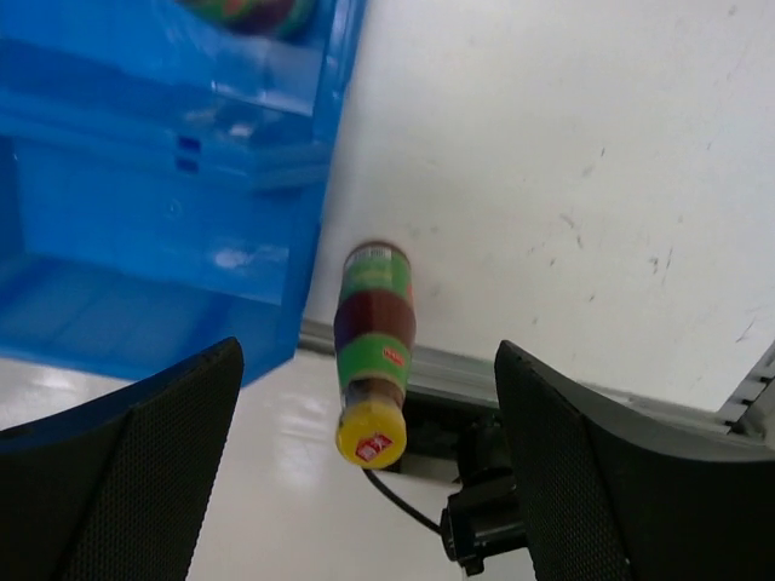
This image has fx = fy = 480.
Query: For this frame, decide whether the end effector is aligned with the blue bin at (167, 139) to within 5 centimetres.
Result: no
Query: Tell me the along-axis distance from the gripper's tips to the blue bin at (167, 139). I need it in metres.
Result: 0.120 metres
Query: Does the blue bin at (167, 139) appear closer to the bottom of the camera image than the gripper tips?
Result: no
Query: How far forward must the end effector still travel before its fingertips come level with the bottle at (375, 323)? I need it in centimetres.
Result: 7.9 centimetres
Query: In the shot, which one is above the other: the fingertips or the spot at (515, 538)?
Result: the fingertips
